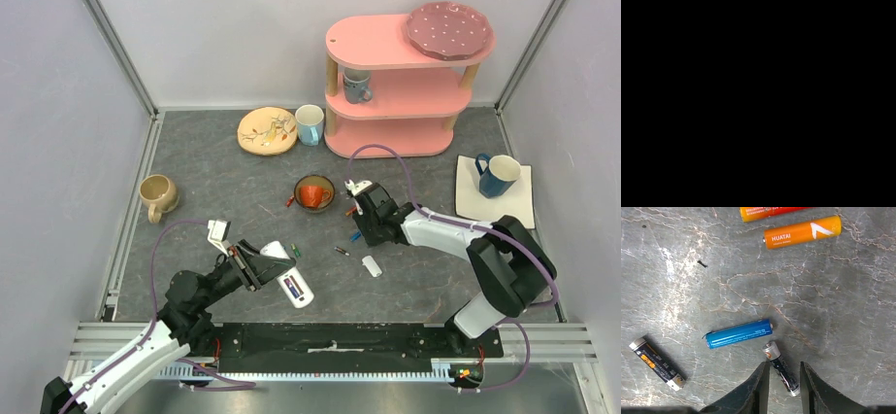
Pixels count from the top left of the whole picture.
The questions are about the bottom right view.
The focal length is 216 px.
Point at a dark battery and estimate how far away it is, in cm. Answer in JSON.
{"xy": [780, 367], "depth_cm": 15.1}
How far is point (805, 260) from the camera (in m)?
0.131
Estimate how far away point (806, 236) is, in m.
0.119
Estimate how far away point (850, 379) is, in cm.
16.3
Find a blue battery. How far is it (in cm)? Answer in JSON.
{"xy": [739, 334], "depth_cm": 13.5}
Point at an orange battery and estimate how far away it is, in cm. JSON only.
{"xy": [802, 232], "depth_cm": 11.7}
